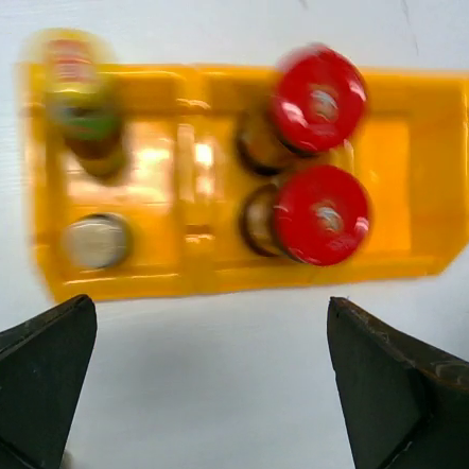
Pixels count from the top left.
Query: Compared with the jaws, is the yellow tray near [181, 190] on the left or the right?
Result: It's left for the yellow tray.
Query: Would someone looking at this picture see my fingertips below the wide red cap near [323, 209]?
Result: Yes.
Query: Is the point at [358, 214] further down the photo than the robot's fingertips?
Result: No.
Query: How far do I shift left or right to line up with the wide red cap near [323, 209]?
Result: Approximately 0.068 m right.
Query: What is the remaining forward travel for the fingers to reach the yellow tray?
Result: The yellow tray: 0.160 m.
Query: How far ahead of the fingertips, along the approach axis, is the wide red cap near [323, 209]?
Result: Approximately 0.115 m.
